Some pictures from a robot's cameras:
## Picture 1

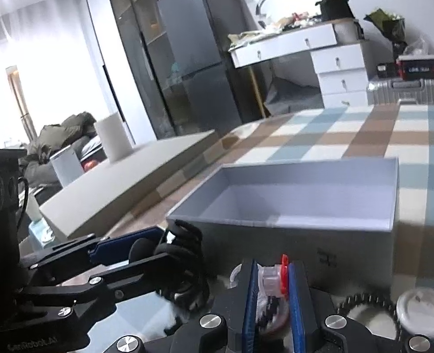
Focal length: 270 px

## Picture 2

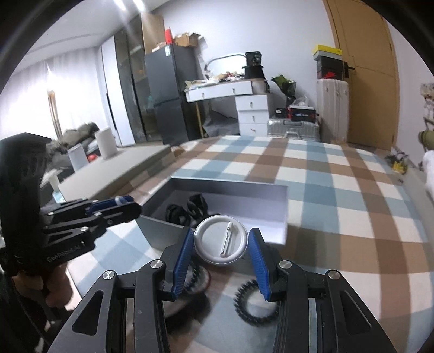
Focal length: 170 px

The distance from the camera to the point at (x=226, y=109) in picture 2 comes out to 2.110 m.
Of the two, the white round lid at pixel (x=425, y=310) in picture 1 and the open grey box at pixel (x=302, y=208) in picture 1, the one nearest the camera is the white round lid.
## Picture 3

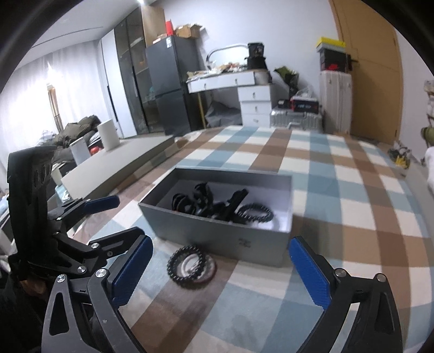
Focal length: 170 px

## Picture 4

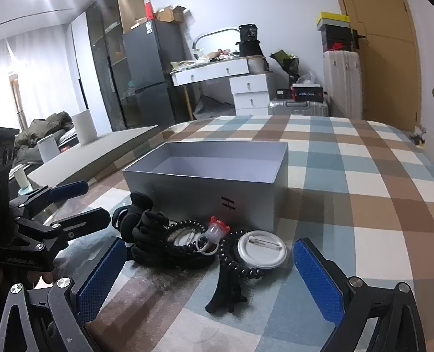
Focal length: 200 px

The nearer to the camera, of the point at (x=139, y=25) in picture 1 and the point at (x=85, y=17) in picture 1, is the point at (x=139, y=25) in picture 1.
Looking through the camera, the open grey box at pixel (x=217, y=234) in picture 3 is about 0.168 m away.
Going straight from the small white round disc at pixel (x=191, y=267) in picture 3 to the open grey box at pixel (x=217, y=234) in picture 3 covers 0.058 m.
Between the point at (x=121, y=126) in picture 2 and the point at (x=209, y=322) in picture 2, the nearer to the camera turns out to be the point at (x=209, y=322) in picture 2.
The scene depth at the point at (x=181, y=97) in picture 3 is 1.807 m.
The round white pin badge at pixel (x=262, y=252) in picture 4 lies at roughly 0.156 m from the camera.
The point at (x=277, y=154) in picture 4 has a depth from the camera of 0.242 m.
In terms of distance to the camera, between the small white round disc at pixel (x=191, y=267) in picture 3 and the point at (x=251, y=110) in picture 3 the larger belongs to the point at (x=251, y=110) in picture 3.
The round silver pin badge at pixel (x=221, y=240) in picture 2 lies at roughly 0.122 m from the camera.
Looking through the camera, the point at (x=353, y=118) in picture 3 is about 1.415 m away.
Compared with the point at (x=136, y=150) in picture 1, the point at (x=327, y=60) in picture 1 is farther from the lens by 0.826 m.
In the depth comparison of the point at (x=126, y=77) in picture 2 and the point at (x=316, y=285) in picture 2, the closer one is the point at (x=316, y=285) in picture 2.
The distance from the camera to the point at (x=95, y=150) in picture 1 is 1.688 m.
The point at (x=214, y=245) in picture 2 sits 0.120 m from the camera.
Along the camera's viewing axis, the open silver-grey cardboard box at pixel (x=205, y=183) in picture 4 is 0.182 m out.
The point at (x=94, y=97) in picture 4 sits 2.492 m from the camera.
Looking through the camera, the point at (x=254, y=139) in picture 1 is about 0.578 m away.
